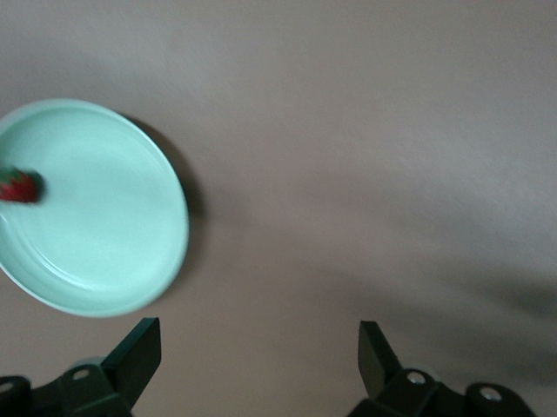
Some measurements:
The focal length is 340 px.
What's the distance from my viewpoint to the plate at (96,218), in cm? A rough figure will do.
32 cm from the camera.

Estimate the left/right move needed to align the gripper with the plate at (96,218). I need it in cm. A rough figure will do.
17 cm left, roughly.

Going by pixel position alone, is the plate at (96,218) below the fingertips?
No.

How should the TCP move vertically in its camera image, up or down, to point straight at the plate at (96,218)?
That's a move up.

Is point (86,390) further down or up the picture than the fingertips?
In the picture, point (86,390) appears further down.

